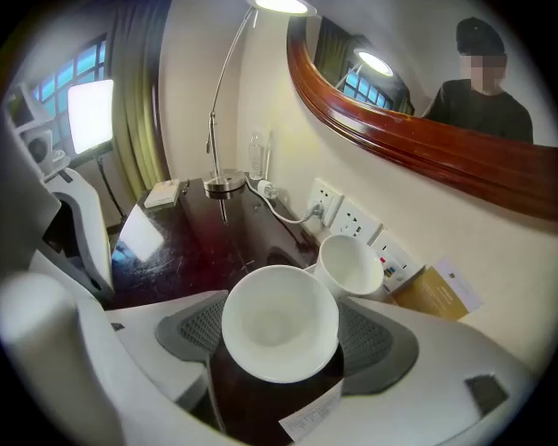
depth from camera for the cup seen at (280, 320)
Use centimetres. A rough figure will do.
9 centimeters
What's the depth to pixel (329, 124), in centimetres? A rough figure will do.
21 centimeters
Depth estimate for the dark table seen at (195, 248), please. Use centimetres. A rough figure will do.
29 centimeters
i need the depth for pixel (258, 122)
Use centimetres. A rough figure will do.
56 centimeters
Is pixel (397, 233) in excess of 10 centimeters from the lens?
yes
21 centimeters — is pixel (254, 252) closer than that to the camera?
no
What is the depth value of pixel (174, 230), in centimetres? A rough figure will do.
32 centimeters
